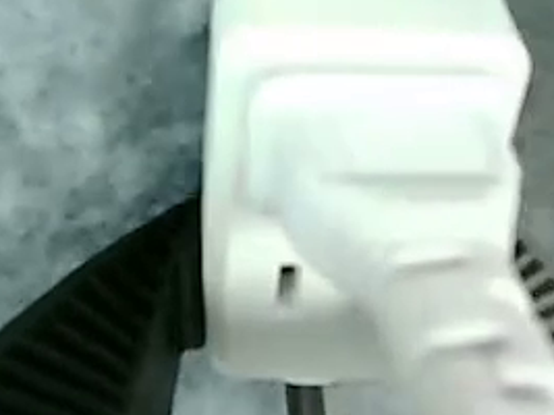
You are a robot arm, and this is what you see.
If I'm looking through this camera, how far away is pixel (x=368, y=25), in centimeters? 9.2 cm.
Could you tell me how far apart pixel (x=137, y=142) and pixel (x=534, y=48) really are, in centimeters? 4.7 cm.
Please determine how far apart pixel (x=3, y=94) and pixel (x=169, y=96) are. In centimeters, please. 1.8 cm.
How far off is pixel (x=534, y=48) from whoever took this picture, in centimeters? 10.6 cm.
